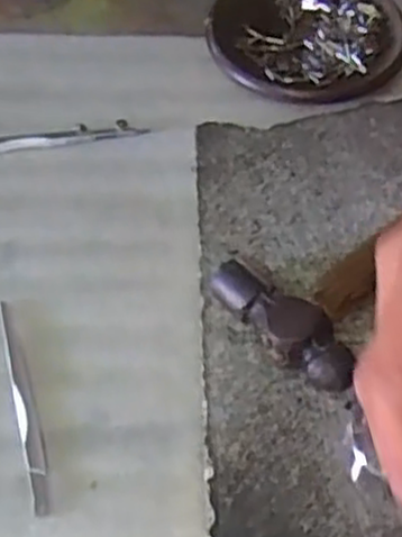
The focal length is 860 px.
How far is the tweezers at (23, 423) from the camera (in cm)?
36.5
